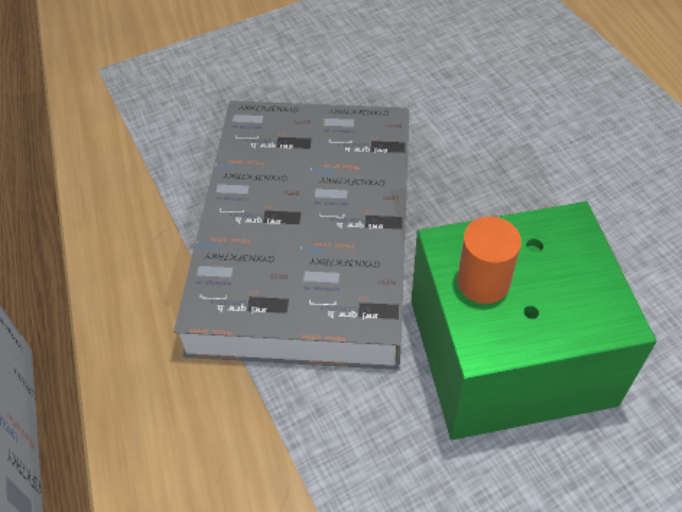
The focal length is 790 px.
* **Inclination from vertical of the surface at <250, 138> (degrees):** 90°
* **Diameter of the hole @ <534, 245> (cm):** 0.8 centimetres
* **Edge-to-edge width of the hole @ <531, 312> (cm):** 0.7 centimetres
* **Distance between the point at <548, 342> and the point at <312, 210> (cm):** 16.0 centimetres
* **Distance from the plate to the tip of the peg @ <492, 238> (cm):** 3.3 centimetres
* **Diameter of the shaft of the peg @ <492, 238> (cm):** 2.5 centimetres
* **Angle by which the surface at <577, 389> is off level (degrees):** 90°
